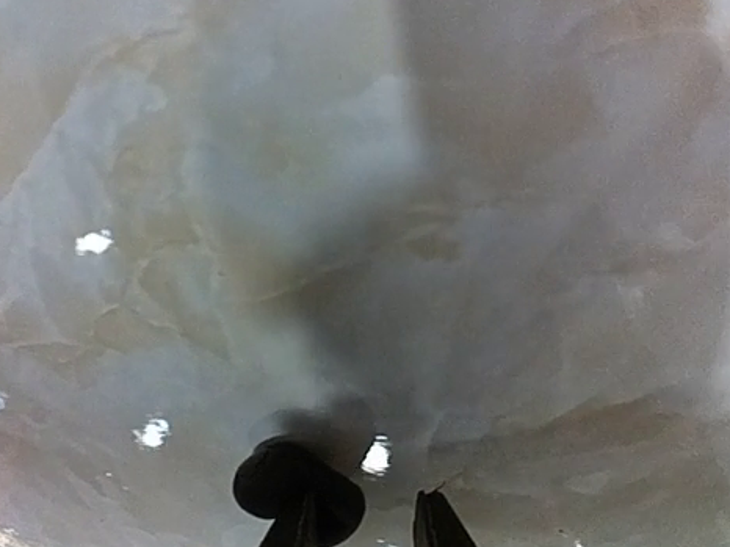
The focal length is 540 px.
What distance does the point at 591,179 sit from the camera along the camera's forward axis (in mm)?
67

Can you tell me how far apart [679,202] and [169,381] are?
0.094 metres

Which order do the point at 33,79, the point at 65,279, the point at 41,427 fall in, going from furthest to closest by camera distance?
the point at 41,427
the point at 65,279
the point at 33,79

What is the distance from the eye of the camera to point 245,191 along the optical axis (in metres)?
0.075

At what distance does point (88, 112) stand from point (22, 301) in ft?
0.158

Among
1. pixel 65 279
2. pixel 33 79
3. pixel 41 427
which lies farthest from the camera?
pixel 41 427

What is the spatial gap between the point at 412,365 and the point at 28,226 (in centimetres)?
7.3

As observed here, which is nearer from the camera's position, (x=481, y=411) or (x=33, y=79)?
(x=33, y=79)

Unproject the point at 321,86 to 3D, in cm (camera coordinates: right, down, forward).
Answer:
(-0.5, -2.4, 6.5)

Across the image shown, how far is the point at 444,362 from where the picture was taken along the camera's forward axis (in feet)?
0.286

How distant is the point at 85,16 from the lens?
0.204 ft

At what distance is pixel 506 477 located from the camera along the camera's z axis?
0.102 metres

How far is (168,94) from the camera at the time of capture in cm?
6.8

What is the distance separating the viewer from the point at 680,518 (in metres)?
0.108

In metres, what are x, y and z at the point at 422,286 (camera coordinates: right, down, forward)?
(0.008, 0.002, 0.079)

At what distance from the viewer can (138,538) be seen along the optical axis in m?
0.144

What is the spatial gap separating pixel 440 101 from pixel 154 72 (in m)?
0.039

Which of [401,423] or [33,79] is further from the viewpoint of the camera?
[401,423]

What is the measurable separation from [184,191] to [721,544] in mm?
161

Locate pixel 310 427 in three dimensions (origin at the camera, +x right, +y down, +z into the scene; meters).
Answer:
(-0.010, 0.030, 0.100)

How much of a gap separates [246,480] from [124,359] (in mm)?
34

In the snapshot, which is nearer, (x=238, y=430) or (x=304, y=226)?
(x=304, y=226)

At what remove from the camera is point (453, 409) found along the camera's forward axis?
0.305 ft
